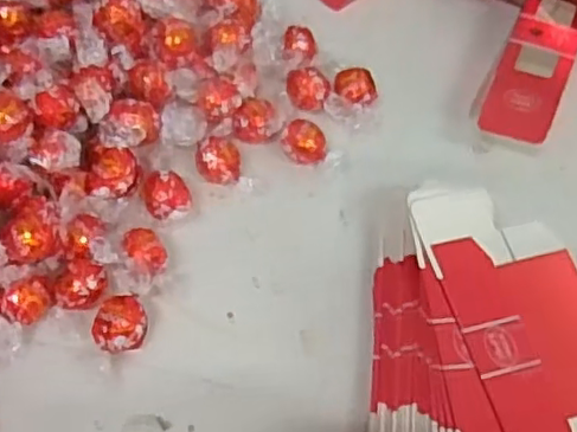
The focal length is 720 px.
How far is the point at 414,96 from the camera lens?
52.0 cm

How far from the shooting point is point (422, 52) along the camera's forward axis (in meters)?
0.539

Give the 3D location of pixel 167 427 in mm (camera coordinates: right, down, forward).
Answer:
(-67, 117, 394)

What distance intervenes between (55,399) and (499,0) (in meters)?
0.430

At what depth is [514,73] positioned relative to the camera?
19.15 inches

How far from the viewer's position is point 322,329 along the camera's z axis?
42.7 centimetres

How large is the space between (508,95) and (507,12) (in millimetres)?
116

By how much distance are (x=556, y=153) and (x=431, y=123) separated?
0.280 feet

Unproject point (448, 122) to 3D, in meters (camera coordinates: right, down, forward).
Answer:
(0.112, -0.065, 0.509)

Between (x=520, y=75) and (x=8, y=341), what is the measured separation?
1.190 feet

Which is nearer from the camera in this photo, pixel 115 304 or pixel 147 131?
pixel 115 304

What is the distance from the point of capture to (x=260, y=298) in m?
0.437

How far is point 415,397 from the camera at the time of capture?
1.224 ft

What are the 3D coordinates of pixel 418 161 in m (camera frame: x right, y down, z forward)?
(0.088, -0.037, 0.487)

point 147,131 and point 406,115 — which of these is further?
point 406,115

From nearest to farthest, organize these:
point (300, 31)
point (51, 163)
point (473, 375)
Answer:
point (473, 375)
point (51, 163)
point (300, 31)

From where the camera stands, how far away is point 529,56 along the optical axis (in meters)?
0.492

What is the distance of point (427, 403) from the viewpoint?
1.208 ft

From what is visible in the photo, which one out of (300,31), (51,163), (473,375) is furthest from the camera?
(300,31)

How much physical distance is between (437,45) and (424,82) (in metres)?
0.037

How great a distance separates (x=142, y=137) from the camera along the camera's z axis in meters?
0.439

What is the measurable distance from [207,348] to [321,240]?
0.328 ft
